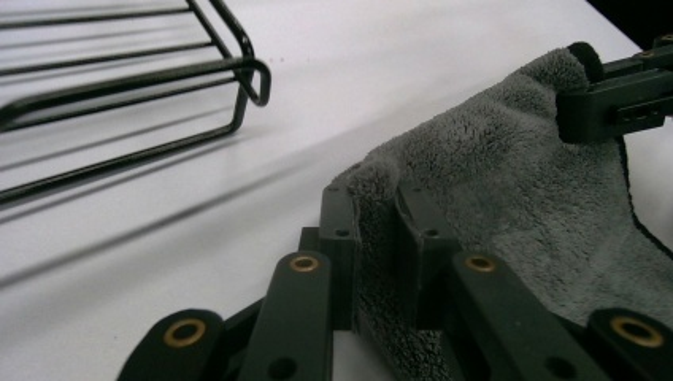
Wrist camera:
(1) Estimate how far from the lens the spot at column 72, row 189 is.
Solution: About 11.6 cm.
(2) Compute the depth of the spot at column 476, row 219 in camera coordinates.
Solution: About 12.6 cm.
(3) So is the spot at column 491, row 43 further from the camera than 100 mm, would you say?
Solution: Yes.
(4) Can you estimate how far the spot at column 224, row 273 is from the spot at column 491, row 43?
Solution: About 26.6 cm.
